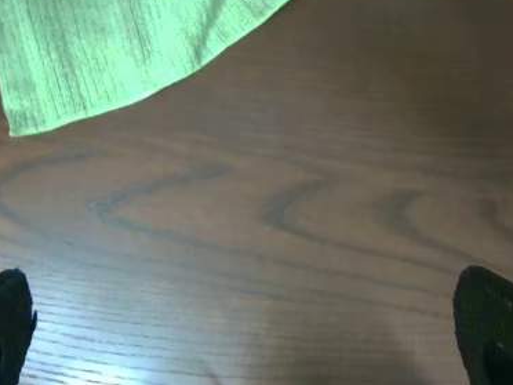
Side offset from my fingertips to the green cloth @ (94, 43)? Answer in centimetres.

12.6 cm to the left

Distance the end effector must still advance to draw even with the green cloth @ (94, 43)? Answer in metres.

around 0.319 m

